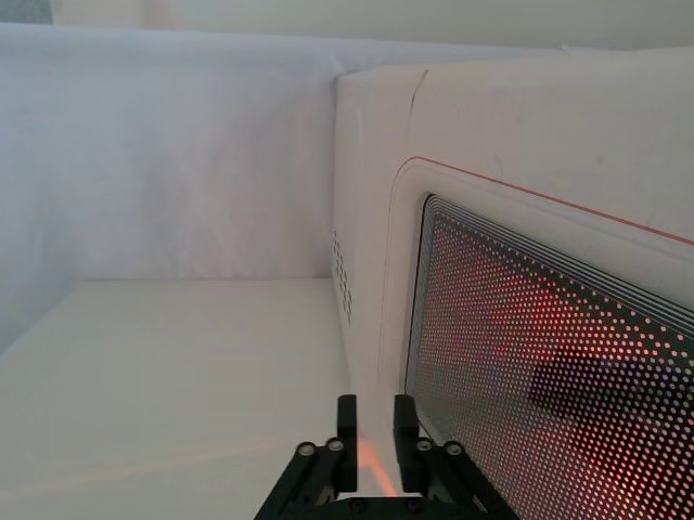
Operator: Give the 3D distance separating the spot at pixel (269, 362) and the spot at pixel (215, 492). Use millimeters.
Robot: 141
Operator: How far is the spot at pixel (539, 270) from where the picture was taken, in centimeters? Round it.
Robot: 15
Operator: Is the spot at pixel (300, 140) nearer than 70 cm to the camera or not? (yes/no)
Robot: yes
